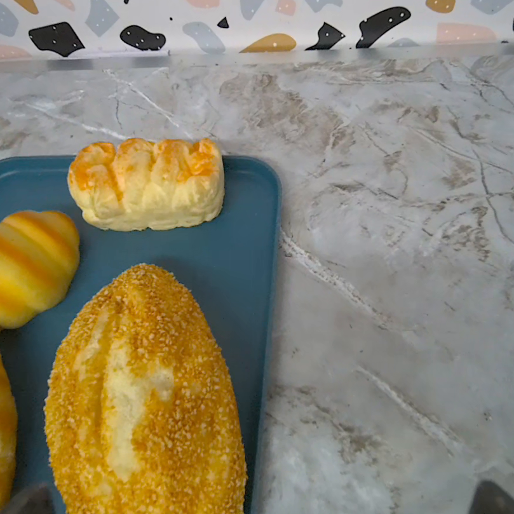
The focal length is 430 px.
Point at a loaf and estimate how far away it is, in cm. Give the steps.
Position in the image: (141, 403)
Edges: (49, 453), (238, 421)
Size in pixels = √((238 − 49)² + (453 − 421)²) = 192 px
Actual size ≈ 9.3 cm
Distance from the camera = focal length × actual size / size in pixels = 430 × 9.3 / 192 = 20.8 cm
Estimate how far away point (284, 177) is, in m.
0.34
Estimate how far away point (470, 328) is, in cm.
26.9
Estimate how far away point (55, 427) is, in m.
0.21
